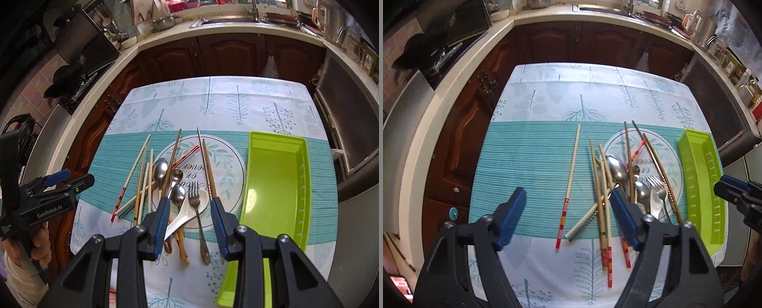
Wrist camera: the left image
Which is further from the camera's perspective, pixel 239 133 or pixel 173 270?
pixel 239 133

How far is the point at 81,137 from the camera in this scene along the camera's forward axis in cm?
44.6

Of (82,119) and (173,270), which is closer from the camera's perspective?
(173,270)

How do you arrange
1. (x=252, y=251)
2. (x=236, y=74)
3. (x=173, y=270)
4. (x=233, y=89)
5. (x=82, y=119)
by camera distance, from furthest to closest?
1. (x=236, y=74)
2. (x=82, y=119)
3. (x=233, y=89)
4. (x=173, y=270)
5. (x=252, y=251)

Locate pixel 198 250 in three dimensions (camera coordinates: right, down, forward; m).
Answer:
(0.016, 0.167, 0.214)

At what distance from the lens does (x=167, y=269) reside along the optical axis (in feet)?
0.674

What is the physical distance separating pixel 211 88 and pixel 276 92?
197mm

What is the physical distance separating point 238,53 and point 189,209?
80.1cm

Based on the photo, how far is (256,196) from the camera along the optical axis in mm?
231

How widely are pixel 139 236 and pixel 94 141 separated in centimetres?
58.7

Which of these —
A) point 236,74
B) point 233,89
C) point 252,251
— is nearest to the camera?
point 252,251

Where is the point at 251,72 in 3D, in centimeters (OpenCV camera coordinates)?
(36.6, -48.6, 70.8)

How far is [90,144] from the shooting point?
0.496m

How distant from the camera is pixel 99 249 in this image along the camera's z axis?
2.16 inches

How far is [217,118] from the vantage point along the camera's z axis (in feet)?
1.132

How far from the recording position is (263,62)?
624mm

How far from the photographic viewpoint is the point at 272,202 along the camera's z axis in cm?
21.7

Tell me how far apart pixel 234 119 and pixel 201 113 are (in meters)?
0.086

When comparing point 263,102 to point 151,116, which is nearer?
point 263,102

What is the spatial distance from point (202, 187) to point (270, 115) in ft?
0.778

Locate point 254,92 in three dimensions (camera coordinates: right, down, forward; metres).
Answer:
(0.185, -0.177, 0.360)

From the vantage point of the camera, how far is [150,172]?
29.8 centimetres

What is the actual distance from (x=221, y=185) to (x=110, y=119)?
1.901ft
